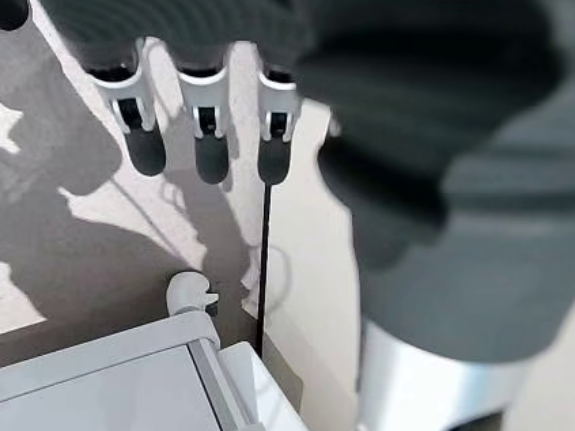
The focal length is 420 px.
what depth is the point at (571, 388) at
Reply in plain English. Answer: The camera depth at the point at (571, 388) is 404 millimetres.
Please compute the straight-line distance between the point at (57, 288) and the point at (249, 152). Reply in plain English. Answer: The 3D distance between the point at (57, 288) and the point at (249, 152) comes to 437 millimetres.
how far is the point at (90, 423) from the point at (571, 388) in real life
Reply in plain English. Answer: The real-world distance between the point at (571, 388) and the point at (90, 423) is approximately 590 millimetres.
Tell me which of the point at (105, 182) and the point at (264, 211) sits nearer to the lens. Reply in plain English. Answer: Depth-wise, of the point at (105, 182) and the point at (264, 211), the nearer is the point at (105, 182).
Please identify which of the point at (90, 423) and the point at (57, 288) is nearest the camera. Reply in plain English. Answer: The point at (90, 423) and the point at (57, 288) differ in depth, and the closer of them is the point at (90, 423).
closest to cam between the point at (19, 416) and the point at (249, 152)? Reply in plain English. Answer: Comparing the point at (19, 416) and the point at (249, 152), the smaller distance from the camera belongs to the point at (19, 416).
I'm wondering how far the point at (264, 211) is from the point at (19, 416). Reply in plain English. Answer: The direct distance between the point at (19, 416) and the point at (264, 211) works out to 559 millimetres.
